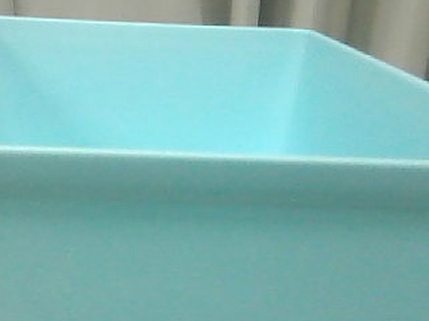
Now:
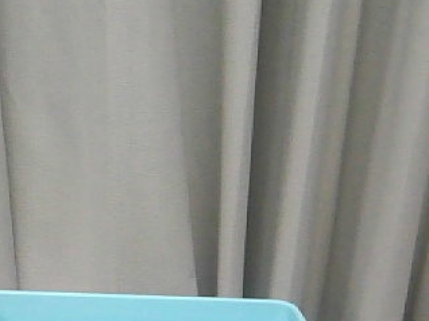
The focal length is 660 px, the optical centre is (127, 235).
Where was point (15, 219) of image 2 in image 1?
out of view
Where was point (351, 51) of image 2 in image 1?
out of view
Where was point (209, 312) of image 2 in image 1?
[223, 41]
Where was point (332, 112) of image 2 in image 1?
out of view
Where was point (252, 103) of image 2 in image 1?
out of view
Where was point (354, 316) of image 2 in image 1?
hidden
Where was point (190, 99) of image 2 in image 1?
out of view
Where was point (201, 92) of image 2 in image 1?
out of view
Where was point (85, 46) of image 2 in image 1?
out of view
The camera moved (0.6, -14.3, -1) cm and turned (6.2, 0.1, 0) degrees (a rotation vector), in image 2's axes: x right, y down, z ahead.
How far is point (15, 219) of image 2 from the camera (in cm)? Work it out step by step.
Same point in image 1: out of view, so can't triangulate
Depth ≈ 66.3 cm
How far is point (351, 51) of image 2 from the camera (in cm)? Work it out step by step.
Same point in image 1: out of view, so can't triangulate
Depth ≈ 64.0 cm
